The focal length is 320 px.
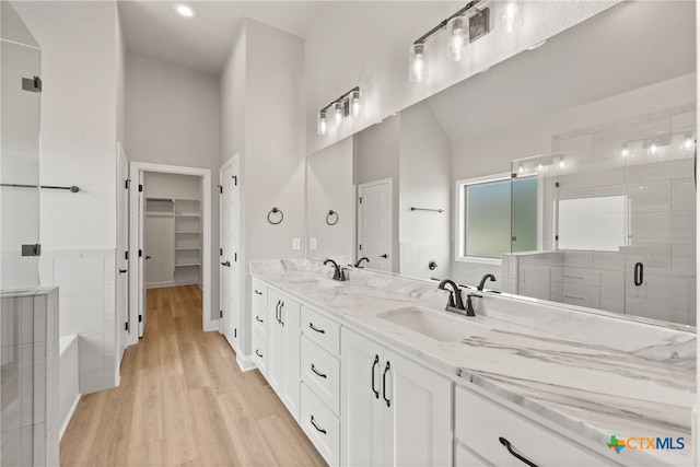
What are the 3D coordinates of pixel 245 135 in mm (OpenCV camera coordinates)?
(-959, -904, 2918)

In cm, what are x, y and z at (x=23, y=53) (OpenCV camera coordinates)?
(-146, -81, 142)

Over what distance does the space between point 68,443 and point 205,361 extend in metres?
1.23

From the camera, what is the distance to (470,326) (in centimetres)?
133

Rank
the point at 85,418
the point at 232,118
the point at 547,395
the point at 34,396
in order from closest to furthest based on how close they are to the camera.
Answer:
the point at 547,395 < the point at 34,396 < the point at 85,418 < the point at 232,118

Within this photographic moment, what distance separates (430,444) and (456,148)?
4.29 ft

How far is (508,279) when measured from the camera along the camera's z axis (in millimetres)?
1424

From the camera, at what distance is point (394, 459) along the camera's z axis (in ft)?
3.83

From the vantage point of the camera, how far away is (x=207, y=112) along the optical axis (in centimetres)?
403

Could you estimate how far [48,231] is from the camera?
2463 millimetres

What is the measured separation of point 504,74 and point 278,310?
1905 millimetres

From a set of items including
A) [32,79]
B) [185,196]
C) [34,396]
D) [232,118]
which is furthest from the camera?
[185,196]

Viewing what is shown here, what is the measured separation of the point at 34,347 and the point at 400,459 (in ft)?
4.82

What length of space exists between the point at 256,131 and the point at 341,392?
93.7 inches

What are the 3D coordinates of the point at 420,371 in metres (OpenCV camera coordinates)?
(0.23, 0.45, 1.04)

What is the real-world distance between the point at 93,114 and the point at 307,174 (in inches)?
71.0

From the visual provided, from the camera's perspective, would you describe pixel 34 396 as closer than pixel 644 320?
No

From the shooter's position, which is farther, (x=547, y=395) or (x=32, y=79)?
(x=32, y=79)

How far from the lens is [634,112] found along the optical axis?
1024 mm

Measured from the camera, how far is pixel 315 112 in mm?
2996

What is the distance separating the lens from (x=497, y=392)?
80 cm

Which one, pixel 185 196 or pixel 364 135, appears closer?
pixel 364 135

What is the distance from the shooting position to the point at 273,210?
3002 mm
